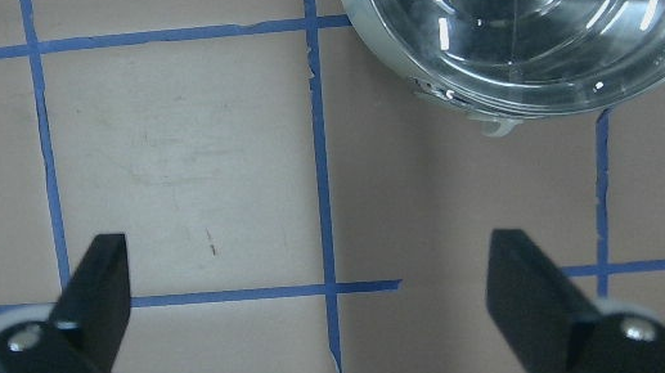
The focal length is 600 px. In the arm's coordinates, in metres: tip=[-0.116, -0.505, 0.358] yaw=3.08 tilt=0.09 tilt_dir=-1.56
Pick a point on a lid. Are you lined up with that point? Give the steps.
Lid: pixel (491, 4)
Spot straight below the gripper: (290, 98)
Error right in the picture: about 0.152 m
Error up in the picture: about 0.075 m
Picture right, in the arm's axes = (cos(yaw), sin(yaw)) = (cos(3.08), sin(3.08)) = (-0.998, 0.062)
Picture up, in the arm's axes = (-sin(yaw), cos(yaw)) = (-0.062, -0.998)
Move = error right * picture right + error up * picture up = 0.152 * (-0.998, 0.062) + 0.075 * (-0.062, -0.998) = (-0.156, -0.065) m
Goal = tip + move = (-0.116, -0.505) + (-0.156, -0.065) = (-0.272, -0.570) m
Distance to move = sqrt((-0.156)^2 + (-0.065)^2) = 0.169 m
Lined up (within 0.02 m)? 0.169 >= 0.02, so no
